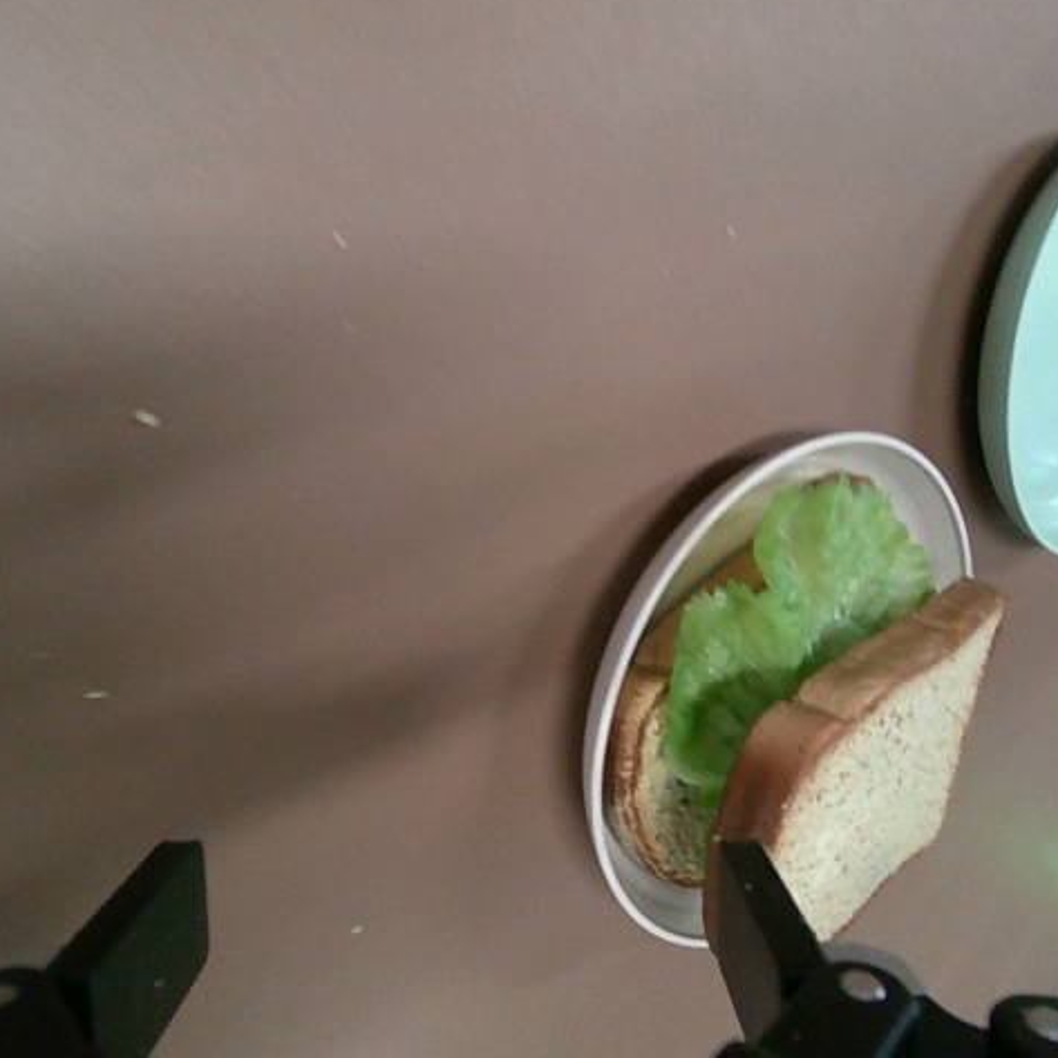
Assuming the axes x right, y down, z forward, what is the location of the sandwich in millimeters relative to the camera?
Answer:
(87, 53, 270)
